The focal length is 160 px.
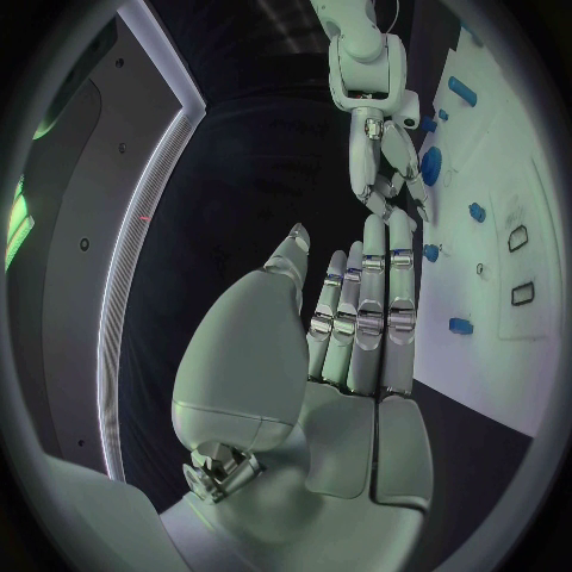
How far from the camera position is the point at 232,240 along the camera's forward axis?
77.8cm

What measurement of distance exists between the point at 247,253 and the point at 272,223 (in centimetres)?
16.5

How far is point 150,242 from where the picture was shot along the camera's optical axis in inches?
36.99

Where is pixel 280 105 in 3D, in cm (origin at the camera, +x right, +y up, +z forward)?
(-5.6, 101.3, 85.2)

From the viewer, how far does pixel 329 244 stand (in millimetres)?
676

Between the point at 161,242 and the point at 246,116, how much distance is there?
3.103 feet

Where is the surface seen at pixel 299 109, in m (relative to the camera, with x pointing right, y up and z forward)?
(0.072, 0.937, 0.813)

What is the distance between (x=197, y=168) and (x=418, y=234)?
4.189ft

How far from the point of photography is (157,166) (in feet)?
2.970

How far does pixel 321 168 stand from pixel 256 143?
0.438 meters

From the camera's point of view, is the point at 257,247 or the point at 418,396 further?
the point at 257,247

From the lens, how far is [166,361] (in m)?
0.780

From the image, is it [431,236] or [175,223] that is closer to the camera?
[431,236]

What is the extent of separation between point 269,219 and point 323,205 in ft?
0.851

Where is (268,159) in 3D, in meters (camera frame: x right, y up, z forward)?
(-0.112, 0.577, 0.799)

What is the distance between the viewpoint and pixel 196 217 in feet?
2.808

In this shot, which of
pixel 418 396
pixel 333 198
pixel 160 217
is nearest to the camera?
pixel 418 396

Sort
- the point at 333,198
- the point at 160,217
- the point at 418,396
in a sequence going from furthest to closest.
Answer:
the point at 160,217, the point at 333,198, the point at 418,396

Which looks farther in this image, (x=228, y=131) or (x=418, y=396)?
(x=228, y=131)

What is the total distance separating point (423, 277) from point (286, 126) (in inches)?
39.76

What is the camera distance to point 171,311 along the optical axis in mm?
813

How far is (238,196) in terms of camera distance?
2.645 ft

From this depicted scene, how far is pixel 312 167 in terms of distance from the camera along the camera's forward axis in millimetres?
739
